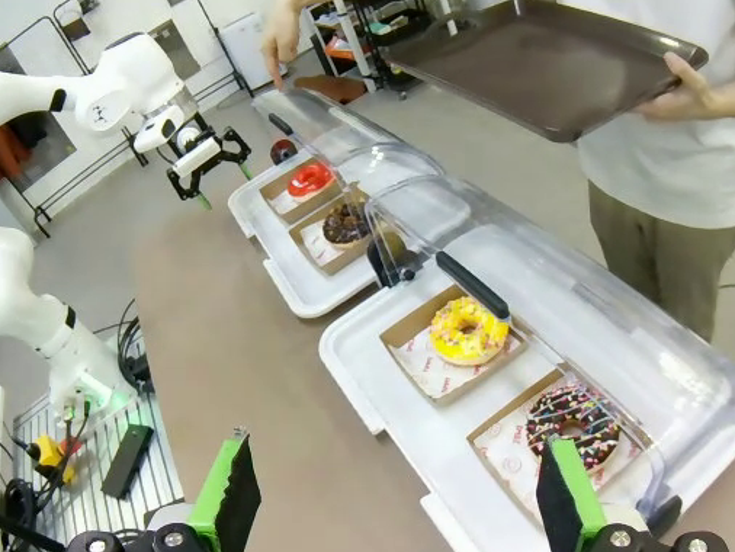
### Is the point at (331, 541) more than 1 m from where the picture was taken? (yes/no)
no

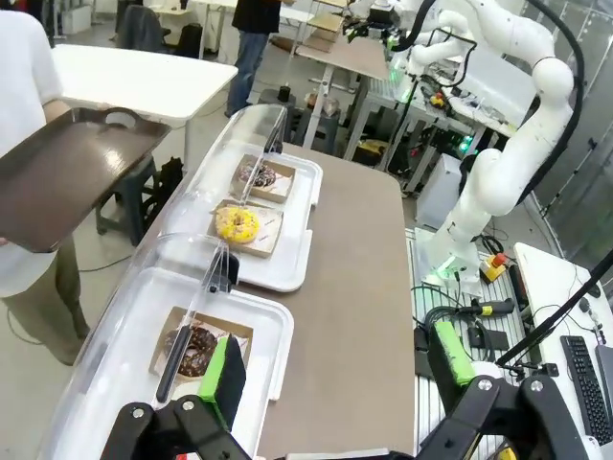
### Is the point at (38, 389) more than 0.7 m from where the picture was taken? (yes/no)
yes

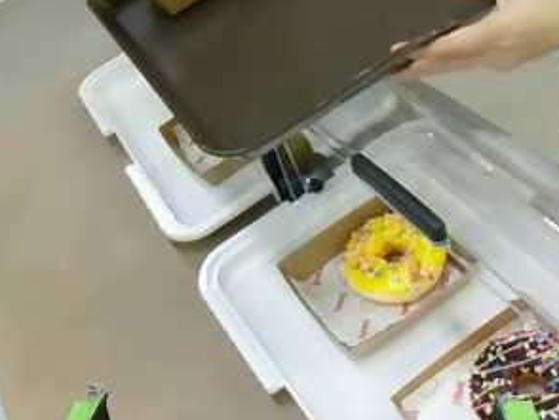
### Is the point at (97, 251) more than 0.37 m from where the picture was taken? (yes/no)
yes

